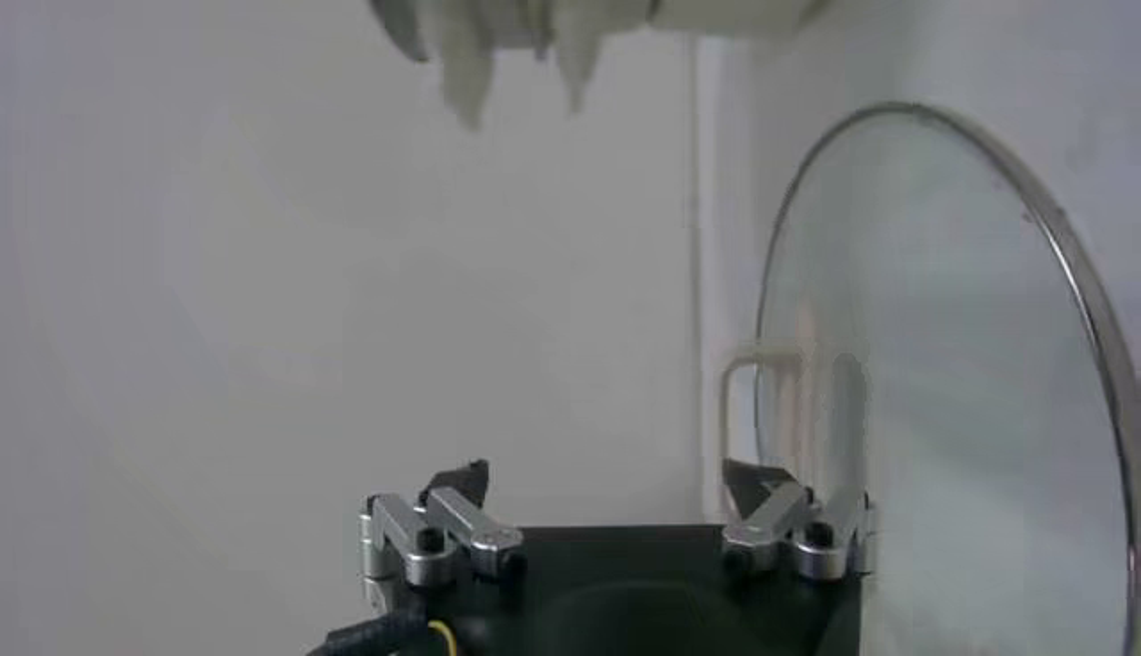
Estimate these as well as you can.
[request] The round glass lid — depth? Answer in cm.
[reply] 20 cm
